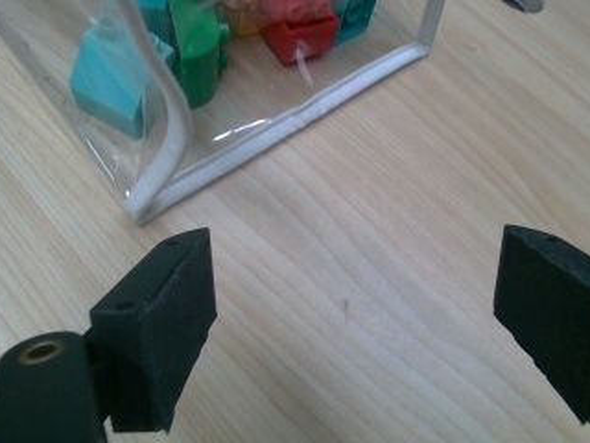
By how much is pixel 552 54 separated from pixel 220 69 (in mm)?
243

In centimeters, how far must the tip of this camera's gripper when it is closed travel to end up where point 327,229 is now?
7.1

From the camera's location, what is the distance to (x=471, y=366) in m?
0.166

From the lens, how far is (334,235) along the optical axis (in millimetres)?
182

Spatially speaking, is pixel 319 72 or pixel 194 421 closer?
pixel 194 421

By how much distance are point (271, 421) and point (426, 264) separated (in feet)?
0.313

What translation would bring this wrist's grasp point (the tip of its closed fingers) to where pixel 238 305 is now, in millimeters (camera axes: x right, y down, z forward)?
(-38, 27, 49)

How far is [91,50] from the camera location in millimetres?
170

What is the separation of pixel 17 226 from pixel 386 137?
0.171 m

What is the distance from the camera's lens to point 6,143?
0.569 feet

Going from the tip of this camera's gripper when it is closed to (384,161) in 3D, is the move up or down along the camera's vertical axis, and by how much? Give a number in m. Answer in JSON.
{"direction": "up", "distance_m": 0.038}

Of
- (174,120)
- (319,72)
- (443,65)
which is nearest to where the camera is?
(174,120)

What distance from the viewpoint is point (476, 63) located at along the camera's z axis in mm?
258

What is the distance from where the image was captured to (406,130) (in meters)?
0.220

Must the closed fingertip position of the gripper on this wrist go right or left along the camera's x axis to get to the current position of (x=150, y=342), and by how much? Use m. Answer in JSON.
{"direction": "left", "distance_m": 0.039}

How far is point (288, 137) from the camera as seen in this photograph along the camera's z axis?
0.661 feet

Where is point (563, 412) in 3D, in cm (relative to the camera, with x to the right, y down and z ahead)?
(11.6, 8.2, 16.4)

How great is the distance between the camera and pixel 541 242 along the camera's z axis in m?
0.079

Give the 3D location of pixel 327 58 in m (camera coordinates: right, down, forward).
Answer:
(0.019, -0.094, 0.231)

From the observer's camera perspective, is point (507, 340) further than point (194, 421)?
Yes

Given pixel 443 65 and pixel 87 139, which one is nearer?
pixel 87 139

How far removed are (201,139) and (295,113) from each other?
48 millimetres

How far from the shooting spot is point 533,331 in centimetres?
7.8

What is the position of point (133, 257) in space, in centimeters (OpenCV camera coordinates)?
(-6.3, 1.4, 16.2)

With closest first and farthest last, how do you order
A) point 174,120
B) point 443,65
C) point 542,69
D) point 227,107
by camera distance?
point 174,120
point 227,107
point 443,65
point 542,69

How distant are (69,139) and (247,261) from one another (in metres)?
0.094
